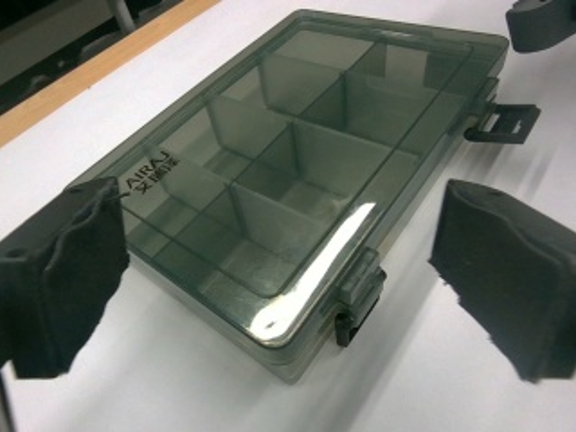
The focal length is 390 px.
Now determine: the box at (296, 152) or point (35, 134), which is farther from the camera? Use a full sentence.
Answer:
Between point (35, 134) and the box at (296, 152), the one that lies farther from the camera is point (35, 134).
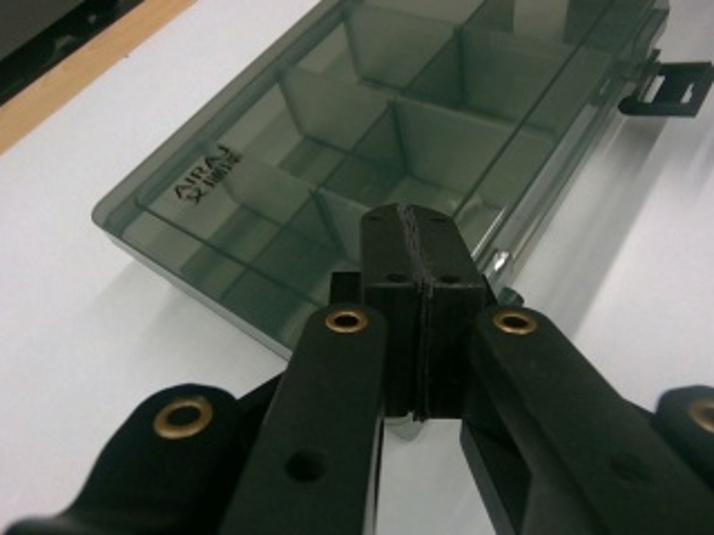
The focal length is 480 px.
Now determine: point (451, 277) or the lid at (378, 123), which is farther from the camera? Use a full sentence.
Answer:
Between the lid at (378, 123) and point (451, 277), the one that lies farther from the camera is the lid at (378, 123).
